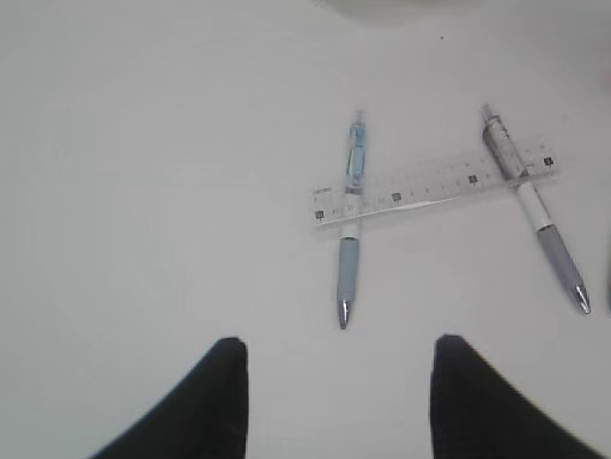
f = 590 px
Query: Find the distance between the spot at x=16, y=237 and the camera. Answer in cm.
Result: about 39.1cm
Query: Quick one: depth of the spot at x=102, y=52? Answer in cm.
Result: about 44.4cm
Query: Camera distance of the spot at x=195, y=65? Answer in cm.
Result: about 43.3cm
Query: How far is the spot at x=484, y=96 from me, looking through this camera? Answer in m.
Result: about 0.405m
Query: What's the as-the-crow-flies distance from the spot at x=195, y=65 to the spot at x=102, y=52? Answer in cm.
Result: about 7.2cm
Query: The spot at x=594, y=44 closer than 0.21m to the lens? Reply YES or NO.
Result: NO
